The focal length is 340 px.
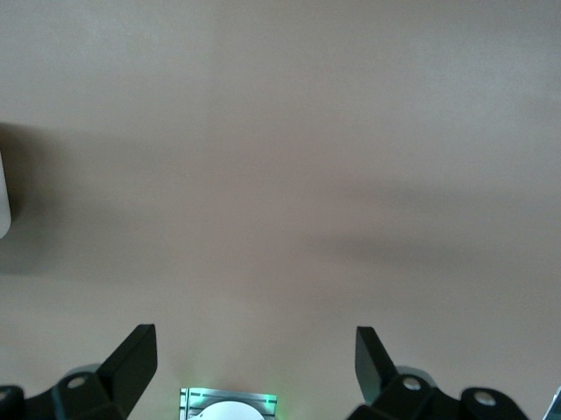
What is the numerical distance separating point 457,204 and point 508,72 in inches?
8.29

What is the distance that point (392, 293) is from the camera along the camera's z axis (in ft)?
2.027

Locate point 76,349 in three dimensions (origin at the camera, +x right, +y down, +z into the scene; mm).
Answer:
(-396, 266, 645)

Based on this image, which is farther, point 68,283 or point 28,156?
point 68,283

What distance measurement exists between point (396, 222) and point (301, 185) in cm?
17.5

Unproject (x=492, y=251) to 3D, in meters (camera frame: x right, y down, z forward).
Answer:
(0.369, 0.071, 0.594)

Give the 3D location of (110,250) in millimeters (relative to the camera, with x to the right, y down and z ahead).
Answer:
(-295, 68, 579)

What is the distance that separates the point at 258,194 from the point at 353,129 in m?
0.182

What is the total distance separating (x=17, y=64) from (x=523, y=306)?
3.058ft

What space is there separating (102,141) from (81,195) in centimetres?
10.0

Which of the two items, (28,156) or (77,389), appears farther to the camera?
(28,156)

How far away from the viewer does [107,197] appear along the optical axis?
548mm

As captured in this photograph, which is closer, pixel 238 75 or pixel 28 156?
pixel 238 75

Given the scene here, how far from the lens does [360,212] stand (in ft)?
1.854

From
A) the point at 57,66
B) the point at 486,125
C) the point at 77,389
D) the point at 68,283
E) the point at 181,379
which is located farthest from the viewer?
the point at 181,379

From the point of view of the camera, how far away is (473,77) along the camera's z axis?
49.9 cm

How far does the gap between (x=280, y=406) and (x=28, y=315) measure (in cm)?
51.6

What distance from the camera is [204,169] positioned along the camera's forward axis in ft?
1.760

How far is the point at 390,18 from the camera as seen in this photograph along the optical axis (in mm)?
471

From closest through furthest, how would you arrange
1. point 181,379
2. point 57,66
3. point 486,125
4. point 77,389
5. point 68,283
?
point 77,389 < point 57,66 < point 486,125 < point 68,283 < point 181,379

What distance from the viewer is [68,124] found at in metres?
0.509

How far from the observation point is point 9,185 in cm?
53.7

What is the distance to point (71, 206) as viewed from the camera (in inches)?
21.73
